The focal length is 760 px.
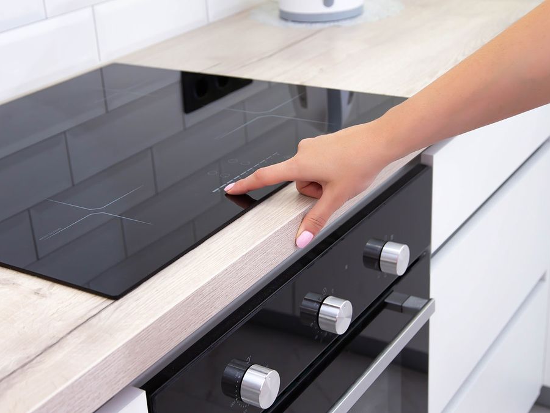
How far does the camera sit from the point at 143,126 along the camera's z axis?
1.06 meters

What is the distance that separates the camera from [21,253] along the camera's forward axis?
709 millimetres

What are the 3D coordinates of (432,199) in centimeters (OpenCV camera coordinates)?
(21, -1, 104)

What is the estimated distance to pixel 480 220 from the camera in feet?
4.01

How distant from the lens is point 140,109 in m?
1.13

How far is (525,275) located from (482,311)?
27 cm

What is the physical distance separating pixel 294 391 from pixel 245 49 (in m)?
0.75

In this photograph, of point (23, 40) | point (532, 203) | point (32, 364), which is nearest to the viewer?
point (32, 364)

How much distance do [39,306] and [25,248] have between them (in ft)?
0.37

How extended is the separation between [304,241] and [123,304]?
8.4 inches

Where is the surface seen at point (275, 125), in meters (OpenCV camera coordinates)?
(0.00, -0.11, 1.00)

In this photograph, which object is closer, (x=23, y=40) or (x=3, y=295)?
(x=3, y=295)

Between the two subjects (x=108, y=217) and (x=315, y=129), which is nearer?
(x=108, y=217)

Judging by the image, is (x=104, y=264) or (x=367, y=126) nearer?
(x=104, y=264)

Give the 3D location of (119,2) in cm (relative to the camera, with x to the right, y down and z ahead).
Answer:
(-28, -37, 139)

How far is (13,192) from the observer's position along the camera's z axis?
0.87 meters

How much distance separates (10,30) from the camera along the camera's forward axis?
1.19 meters

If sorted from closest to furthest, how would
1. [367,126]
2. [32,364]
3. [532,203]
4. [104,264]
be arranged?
[32,364]
[104,264]
[367,126]
[532,203]

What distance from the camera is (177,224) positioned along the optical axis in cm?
75

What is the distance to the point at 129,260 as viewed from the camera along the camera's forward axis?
68cm

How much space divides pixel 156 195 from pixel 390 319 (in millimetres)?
358

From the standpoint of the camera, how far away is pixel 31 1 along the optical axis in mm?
1212

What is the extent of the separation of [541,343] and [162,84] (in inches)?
41.8
